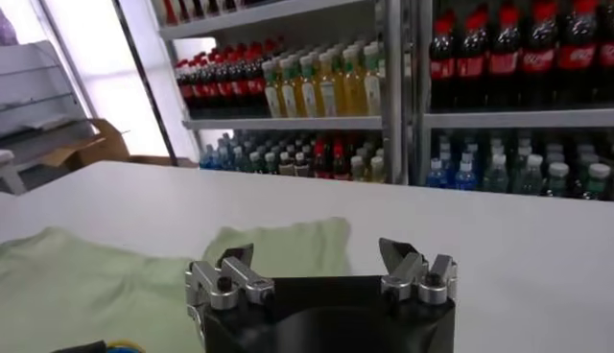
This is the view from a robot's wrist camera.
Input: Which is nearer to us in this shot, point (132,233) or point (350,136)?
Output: point (132,233)
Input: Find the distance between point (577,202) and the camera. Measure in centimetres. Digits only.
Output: 34.5
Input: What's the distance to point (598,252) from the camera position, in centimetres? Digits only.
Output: 28.3
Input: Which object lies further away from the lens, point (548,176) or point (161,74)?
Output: point (161,74)
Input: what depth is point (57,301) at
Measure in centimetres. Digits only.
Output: 35.1
